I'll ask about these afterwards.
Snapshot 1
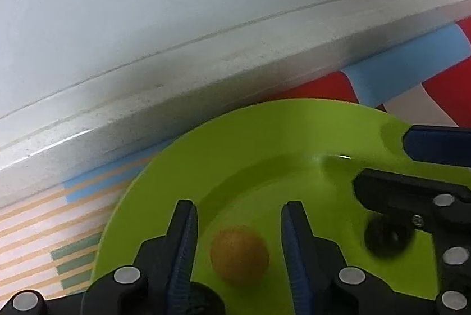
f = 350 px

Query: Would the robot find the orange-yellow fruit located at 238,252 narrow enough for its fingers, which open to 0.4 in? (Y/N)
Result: N.
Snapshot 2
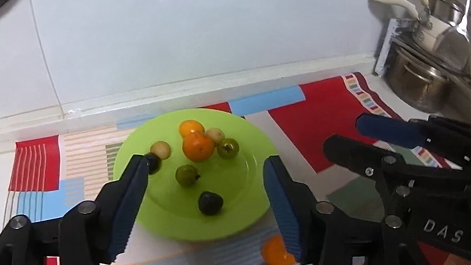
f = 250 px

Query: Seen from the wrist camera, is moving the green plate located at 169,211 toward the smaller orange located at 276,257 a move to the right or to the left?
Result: right
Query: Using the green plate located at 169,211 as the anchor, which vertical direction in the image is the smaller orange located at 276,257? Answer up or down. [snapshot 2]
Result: down
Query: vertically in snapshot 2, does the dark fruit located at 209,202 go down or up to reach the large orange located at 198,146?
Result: up
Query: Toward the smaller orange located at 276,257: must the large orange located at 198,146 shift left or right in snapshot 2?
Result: right
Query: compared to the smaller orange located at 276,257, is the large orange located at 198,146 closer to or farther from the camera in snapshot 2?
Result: farther
